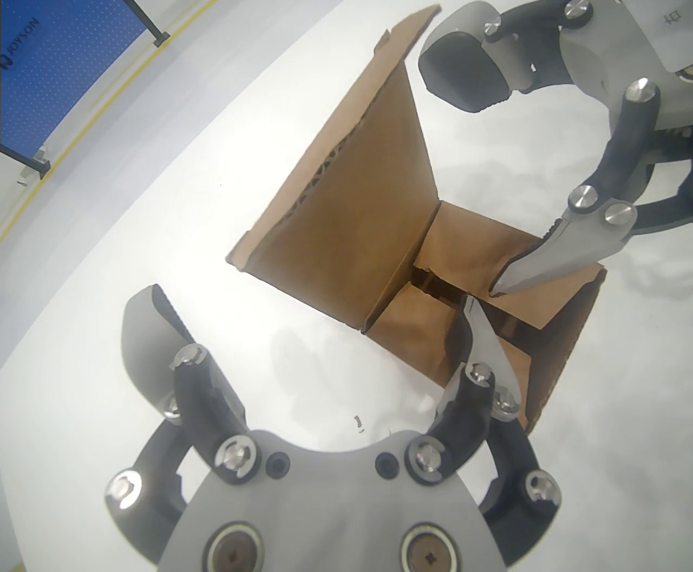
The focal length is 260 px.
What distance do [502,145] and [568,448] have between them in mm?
228

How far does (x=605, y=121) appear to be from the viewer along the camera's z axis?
0.624 ft

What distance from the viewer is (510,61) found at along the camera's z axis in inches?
4.42

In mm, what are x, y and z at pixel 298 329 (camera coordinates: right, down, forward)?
(-33, 37, 225)

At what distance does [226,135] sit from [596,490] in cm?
46.7

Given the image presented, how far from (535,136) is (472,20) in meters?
0.15

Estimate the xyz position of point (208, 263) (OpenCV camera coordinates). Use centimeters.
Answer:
(-13.8, -2.4, 27.5)

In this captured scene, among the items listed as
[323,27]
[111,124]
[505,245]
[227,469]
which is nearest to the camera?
[227,469]

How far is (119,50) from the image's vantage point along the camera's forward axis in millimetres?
1846

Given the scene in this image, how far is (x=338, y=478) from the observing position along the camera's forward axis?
0.06m

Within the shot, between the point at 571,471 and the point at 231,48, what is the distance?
7.703ft

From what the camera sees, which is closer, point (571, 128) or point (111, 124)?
point (571, 128)

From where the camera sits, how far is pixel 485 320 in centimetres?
10.6

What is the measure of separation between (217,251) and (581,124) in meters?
0.35

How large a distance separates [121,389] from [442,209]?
352 millimetres

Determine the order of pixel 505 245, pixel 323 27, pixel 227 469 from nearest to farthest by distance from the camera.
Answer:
1. pixel 227 469
2. pixel 505 245
3. pixel 323 27

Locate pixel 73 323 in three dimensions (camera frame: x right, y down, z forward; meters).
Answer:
(-0.345, 0.049, 0.319)

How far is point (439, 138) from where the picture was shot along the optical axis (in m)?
0.23

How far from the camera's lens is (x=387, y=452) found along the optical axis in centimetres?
6.0

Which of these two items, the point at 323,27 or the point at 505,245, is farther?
the point at 323,27

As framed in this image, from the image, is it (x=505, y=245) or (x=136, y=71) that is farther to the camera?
(x=136, y=71)

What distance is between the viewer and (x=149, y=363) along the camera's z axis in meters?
0.08

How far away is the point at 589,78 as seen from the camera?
0.295 ft
